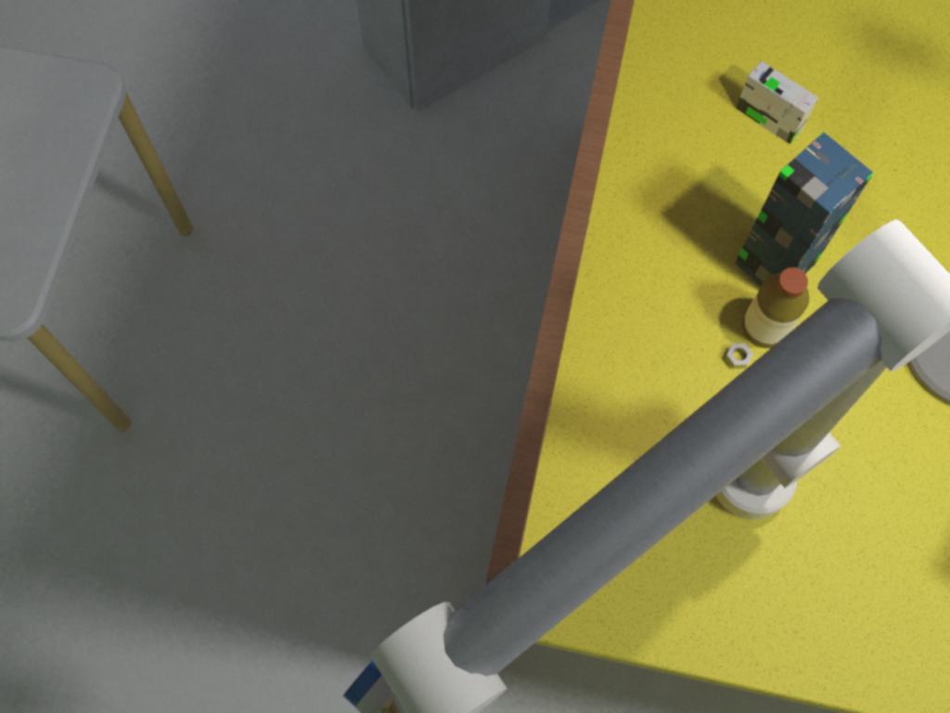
(1) distance from camera to the box at (803, 210)?
1: 4ft 2: 2ft
Solution: 1
(2) Do you think the nut at (743, 351) or pixel (10, 96) is closer to the camera?
1: the nut at (743, 351) 2: pixel (10, 96)
Solution: 1
(3) Give me the depth of pixel (795, 358). No need to be exact.
Solution: 2ft
(4) Pick the nearer of the bottle at (776, 307) and pixel (164, 589).
1: pixel (164, 589) 2: the bottle at (776, 307)
Solution: 2
